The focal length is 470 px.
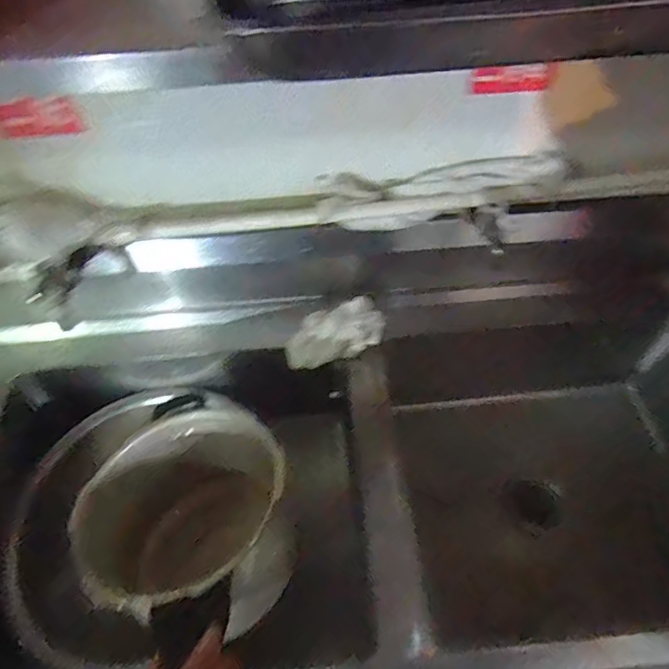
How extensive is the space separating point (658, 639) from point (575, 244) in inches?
19.85

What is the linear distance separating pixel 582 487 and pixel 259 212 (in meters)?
0.71

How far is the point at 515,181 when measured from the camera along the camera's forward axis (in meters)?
0.64

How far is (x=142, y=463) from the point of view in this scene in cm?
54.0

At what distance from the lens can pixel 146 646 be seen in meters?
0.64

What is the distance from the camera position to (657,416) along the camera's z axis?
0.79 meters

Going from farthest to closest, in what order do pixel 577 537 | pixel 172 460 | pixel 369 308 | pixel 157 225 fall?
pixel 577 537
pixel 369 308
pixel 157 225
pixel 172 460

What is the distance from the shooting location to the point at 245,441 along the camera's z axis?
636 mm

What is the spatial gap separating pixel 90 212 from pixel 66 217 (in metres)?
0.03

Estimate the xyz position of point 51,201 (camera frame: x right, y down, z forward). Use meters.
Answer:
(-0.360, -0.169, 0.604)

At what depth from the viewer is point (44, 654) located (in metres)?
0.58

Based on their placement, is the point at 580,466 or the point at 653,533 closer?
the point at 653,533

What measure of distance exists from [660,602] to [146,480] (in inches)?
30.79

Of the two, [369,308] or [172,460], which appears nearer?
[172,460]

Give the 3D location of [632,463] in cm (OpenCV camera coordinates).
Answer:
(49.9, 21.6, 79.5)

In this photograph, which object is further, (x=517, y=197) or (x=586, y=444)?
(x=586, y=444)

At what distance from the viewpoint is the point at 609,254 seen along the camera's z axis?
71.5cm

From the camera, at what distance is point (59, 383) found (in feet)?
2.49

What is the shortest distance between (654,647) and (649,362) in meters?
0.45

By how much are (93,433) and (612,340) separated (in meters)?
0.85

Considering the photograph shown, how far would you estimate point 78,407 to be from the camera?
0.79 meters

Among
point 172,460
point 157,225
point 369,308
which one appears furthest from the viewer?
point 369,308

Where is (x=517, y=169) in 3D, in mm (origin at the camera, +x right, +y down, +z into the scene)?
(244, -220, 633)
